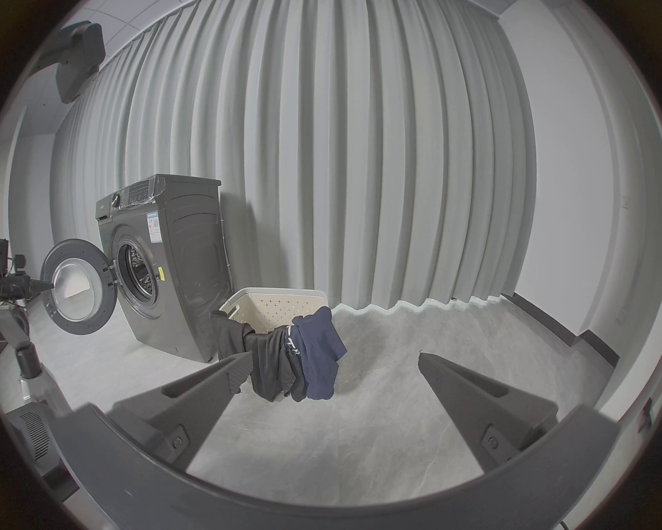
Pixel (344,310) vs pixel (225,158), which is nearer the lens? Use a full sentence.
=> Comparing pixel (344,310) with pixel (225,158), the nearer to the camera is pixel (225,158).
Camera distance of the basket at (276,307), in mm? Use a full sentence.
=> The depth of the basket at (276,307) is 751 mm.
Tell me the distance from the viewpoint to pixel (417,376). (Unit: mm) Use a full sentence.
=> As far as I can tell, pixel (417,376) is 667 mm from the camera.
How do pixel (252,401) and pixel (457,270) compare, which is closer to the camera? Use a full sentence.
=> When pixel (252,401) and pixel (457,270) are compared by distance to the camera, the closer is pixel (252,401).
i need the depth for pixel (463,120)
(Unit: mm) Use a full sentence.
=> Along the camera's viewing axis, pixel (463,120) is 765 mm out.
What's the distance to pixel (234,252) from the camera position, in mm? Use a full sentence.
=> Pixel (234,252) is at a depth of 1025 mm.
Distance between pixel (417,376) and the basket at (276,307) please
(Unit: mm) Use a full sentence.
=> Measured in 3D, the distance from pixel (417,376) to the basket at (276,307) is 696 mm.
